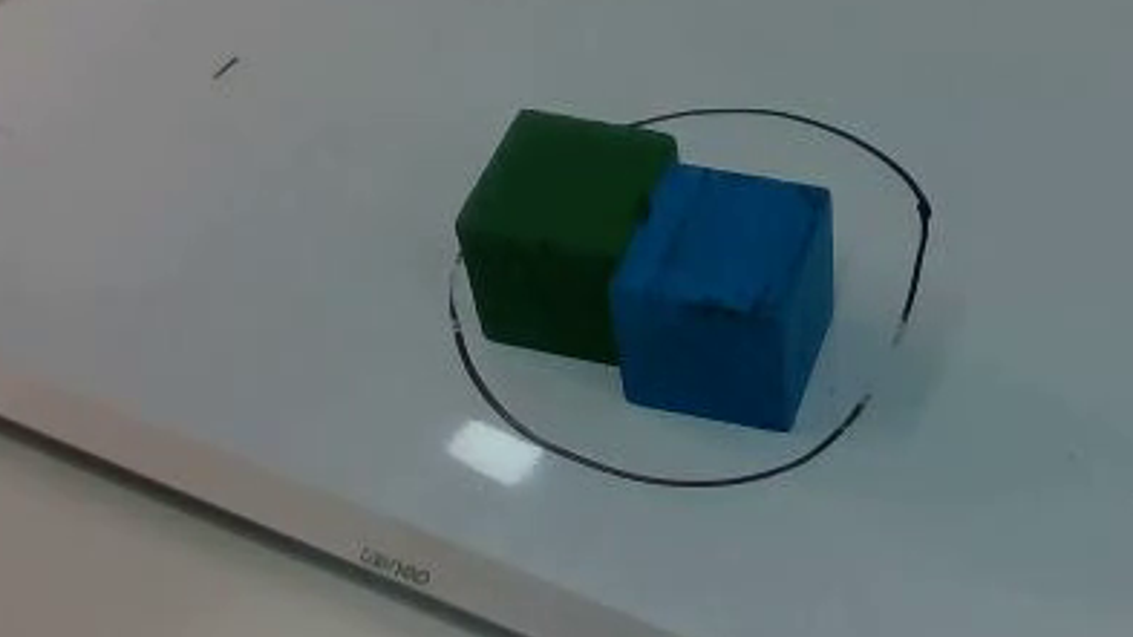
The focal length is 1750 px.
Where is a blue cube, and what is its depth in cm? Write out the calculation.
Location: (719, 295)
Opposite edges: (701, 417), (743, 176)
Span in the image = √((743 − 701)² + (417 − 176)²) = 245 px
Real span ≈ 6.7 cm
Distance = focal length × real span ÷ span in the image = 1750 × 6.7 ÷ 245 = 47.9 cm
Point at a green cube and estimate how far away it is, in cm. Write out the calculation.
Location: (552, 214)
Opposite edges: (520, 345), (587, 121)
Span in the image = √((587 − 520)² + (345 − 121)²) = 234 px
Real span ≈ 6.7 cm
Distance = focal length × real span ÷ span in the image = 1750 × 6.7 ÷ 234 = 50.1 cm
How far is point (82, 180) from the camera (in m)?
0.57
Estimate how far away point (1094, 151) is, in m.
0.56
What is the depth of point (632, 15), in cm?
61.6
